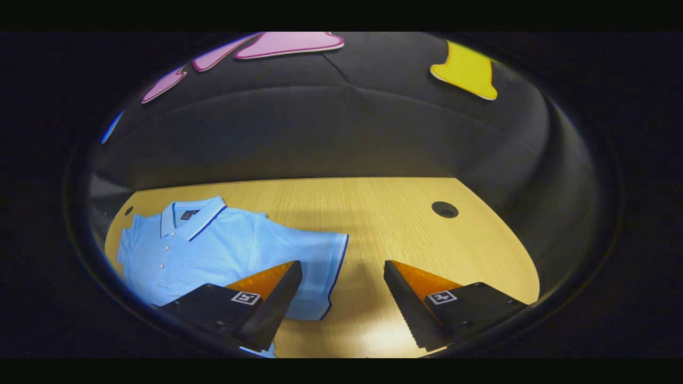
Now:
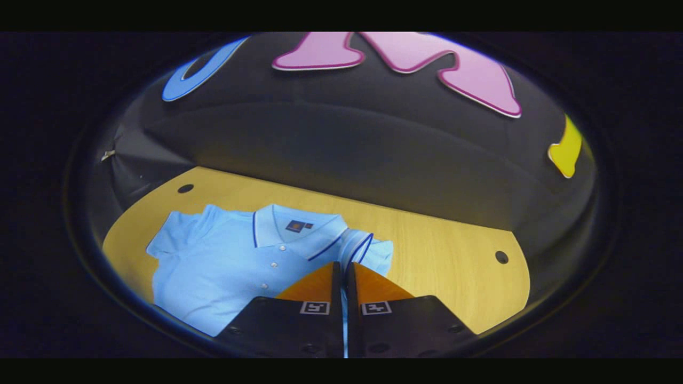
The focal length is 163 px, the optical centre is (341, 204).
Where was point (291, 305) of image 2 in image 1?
on the gripper
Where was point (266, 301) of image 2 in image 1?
on the gripper
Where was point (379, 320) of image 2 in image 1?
on the gripper
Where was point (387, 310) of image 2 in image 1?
on the gripper
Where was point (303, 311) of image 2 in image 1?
on the gripper
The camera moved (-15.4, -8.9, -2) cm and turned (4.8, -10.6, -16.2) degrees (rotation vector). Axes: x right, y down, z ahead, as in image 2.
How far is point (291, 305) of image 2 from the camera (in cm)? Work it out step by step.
Same point in image 1: it moves with the camera, so can't triangulate
Depth by eye ≈ 6.4 cm
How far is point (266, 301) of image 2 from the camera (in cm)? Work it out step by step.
Same point in image 1: it moves with the camera, so can't triangulate
Depth by eye ≈ 6.4 cm
